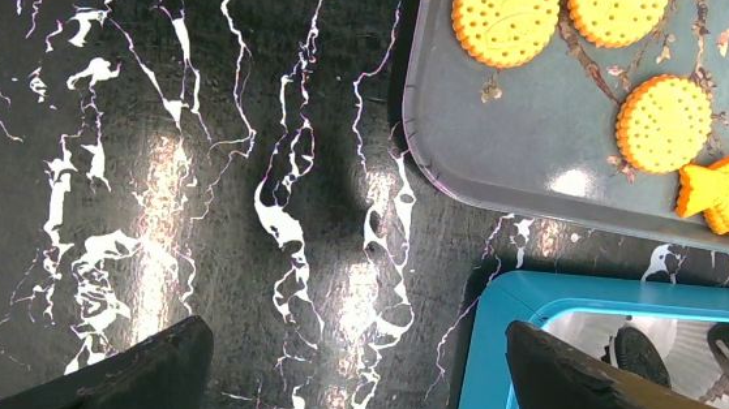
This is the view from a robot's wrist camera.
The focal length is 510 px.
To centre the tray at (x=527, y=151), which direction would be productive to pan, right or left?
Right
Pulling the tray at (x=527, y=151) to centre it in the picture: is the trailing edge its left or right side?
Right
